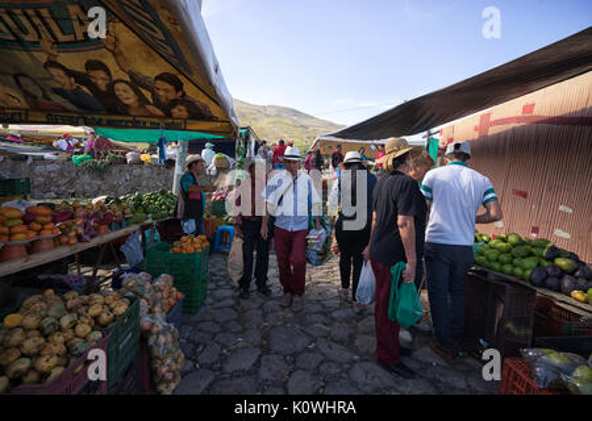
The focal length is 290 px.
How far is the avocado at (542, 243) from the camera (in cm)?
389.3
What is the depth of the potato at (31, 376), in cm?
179.4
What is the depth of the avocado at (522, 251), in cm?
376.7
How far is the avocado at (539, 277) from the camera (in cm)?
331.1
